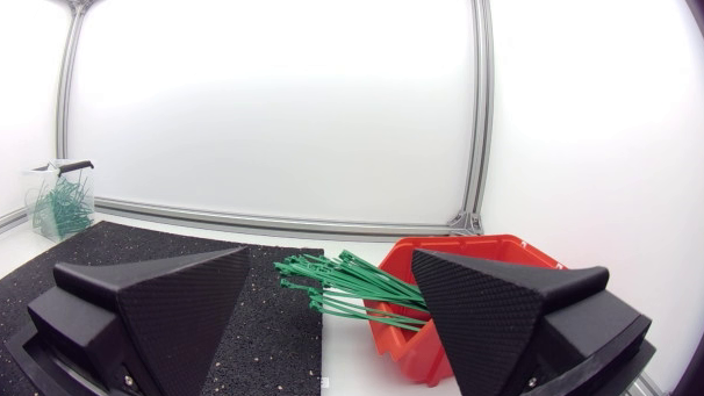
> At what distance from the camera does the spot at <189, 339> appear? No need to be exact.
roughly 6 cm
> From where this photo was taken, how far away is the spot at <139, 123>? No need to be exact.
roughly 53 cm
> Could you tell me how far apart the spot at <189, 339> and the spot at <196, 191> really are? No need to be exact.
roughly 65 cm
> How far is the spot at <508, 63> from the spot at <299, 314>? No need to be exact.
roughly 65 cm
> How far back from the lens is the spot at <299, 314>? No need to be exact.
roughly 32 cm
